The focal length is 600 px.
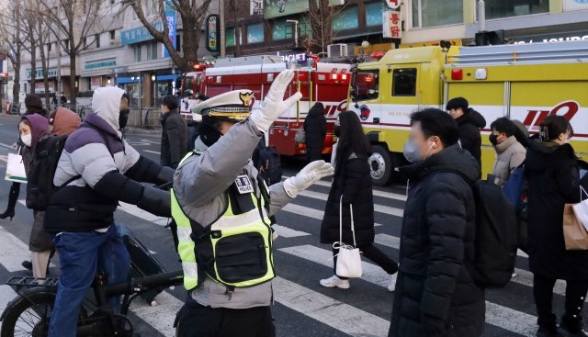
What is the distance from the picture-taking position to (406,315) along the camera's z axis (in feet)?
9.86

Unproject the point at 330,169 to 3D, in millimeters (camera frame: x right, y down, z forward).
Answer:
(198, 5, 3289)

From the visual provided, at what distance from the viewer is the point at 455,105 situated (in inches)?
328

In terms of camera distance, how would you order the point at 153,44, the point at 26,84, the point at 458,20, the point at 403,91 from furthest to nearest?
the point at 26,84
the point at 153,44
the point at 458,20
the point at 403,91

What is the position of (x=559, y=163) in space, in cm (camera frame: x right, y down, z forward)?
(198, -3, 451)

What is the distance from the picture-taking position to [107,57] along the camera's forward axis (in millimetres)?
50125

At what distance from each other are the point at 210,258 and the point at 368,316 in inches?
117

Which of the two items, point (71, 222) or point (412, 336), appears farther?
point (71, 222)

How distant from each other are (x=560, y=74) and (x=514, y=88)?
84 centimetres

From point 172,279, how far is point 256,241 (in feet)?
4.57

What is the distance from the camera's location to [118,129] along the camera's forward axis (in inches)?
156

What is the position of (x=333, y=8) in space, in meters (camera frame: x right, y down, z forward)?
(1.59, -6.49, 24.52)

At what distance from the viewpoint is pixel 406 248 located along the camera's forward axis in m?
3.05

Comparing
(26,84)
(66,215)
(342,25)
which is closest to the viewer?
(66,215)

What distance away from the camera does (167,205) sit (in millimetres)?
3521

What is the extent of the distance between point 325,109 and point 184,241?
13.2 metres

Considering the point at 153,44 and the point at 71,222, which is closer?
the point at 71,222

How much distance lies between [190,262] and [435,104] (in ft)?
33.2

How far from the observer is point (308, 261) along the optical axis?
711cm

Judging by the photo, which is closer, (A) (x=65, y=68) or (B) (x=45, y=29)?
(B) (x=45, y=29)

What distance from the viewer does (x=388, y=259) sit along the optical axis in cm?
597

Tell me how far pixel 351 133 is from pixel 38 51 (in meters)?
69.2

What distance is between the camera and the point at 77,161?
362cm
